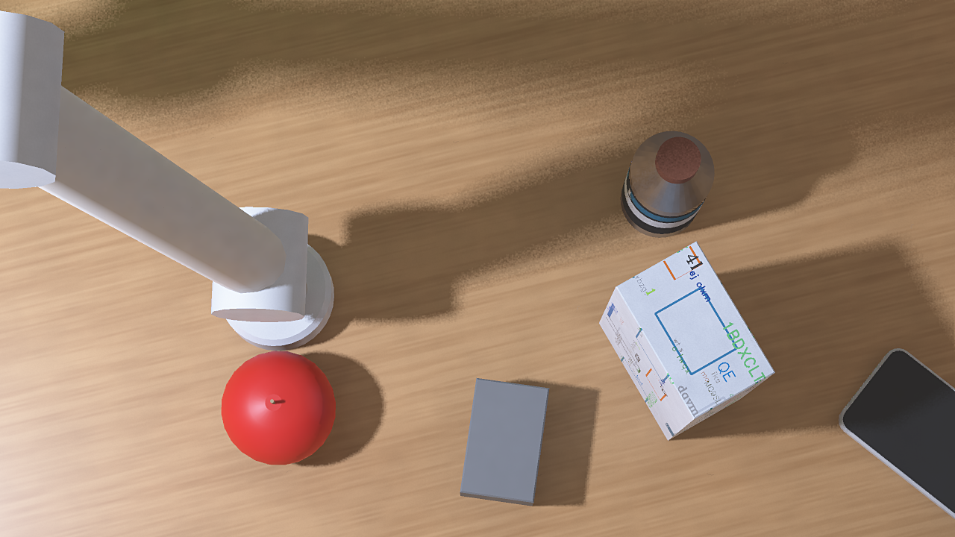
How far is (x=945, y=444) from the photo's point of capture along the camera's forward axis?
4.577ft

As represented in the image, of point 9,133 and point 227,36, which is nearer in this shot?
point 9,133

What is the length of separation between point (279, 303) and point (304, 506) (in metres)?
0.201

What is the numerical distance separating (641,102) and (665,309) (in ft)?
0.812

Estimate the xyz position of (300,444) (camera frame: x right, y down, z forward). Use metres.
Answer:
(-0.124, 0.123, 1.340)

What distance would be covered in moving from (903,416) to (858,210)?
158 millimetres

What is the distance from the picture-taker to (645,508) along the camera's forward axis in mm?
1394

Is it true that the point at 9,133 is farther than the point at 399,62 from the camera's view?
No

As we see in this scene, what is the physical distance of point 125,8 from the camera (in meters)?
1.458

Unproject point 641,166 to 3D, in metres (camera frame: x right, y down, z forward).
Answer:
(0.114, -0.071, 1.332)

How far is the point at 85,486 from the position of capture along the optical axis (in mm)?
1395

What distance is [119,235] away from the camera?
1.428 meters

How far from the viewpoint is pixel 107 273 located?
4.667 feet

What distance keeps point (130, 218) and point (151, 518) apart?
0.425 metres

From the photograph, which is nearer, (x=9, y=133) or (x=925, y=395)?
(x=9, y=133)

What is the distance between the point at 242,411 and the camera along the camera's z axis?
133.5cm

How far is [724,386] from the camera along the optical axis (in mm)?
1243
